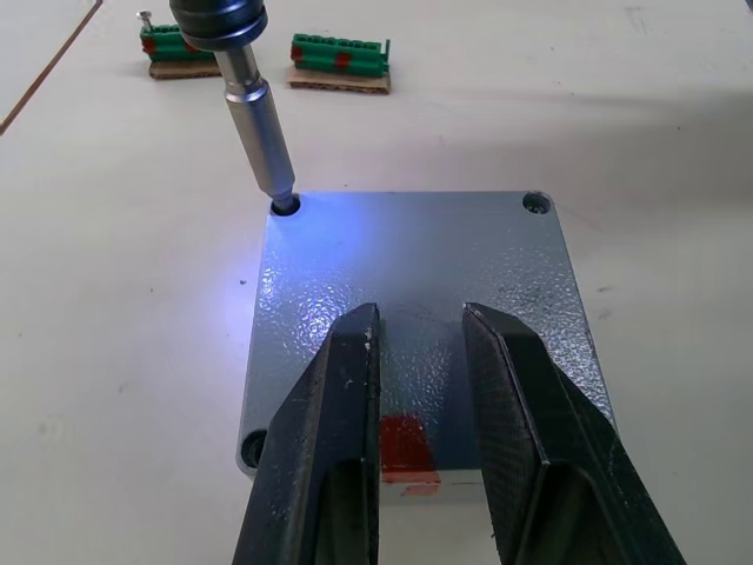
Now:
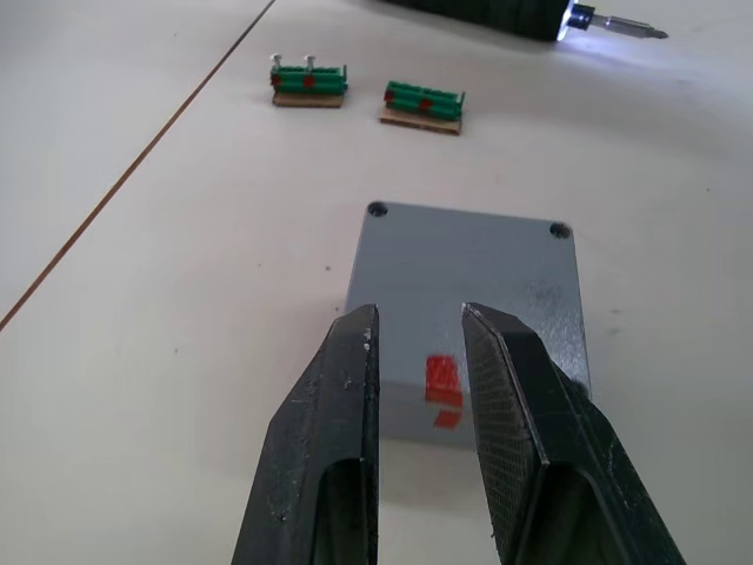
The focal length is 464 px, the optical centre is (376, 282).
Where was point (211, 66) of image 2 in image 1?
[67, 35]
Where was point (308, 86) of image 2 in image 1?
[193, 50]
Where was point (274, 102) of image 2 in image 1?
[153, 75]
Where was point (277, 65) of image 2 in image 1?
[147, 25]
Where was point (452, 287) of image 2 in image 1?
[404, 305]
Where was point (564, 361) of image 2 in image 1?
hidden
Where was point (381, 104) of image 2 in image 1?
[289, 64]
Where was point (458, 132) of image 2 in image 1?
[387, 90]
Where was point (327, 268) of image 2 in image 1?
[242, 282]
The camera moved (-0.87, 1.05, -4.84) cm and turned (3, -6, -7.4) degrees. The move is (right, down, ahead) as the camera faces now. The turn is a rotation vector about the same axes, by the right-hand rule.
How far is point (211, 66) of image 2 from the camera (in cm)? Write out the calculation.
In image 1: (67, 35)
Lens distortion: small
Without the rotation = (67, 35) rotated by (-3, 6, 7.4) degrees = (169, 47)
Disparity in x = 169 - 211 = -42 px
Pixels from centre = 169 - 376 = -207 px
Depth = (focal length * move right - pixels from centre * move ahead) / disparity = (464 * (-0.87) - (-207) * (-4.84)) / (-42) = (-403.68 - 1001.88) / (-42) = -1405.56 / (-42) = 33.5 cm
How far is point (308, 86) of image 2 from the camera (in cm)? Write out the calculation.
In image 1: (193, 50)
Lens distortion: small
Without the rotation = (193, 50) rotated by (-3, 6, 7.4) degrees = (278, 69)
Disparity in x = 278 - 308 = -30 px
Pixels from centre = 278 - 376 = -98 px
Depth = (focal length * move right - pixels from centre * move ahead) / disparity = (464 * (-0.87) - (-98) * (-4.84)) / (-30) = (-403.68 - 474.32) / (-30) = -878 / (-30) = 29.3 cm
